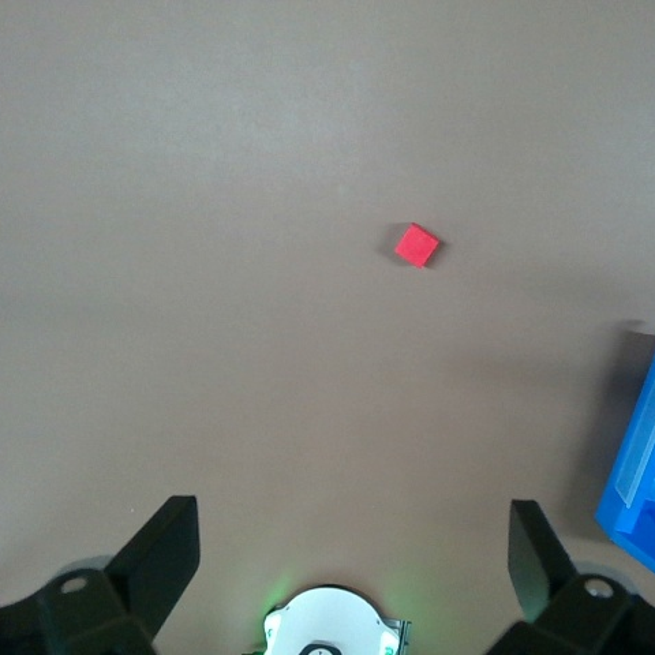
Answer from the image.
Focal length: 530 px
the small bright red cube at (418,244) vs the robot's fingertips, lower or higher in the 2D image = higher
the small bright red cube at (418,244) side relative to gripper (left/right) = right
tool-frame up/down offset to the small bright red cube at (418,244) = up 122 mm
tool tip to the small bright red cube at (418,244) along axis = 422 mm
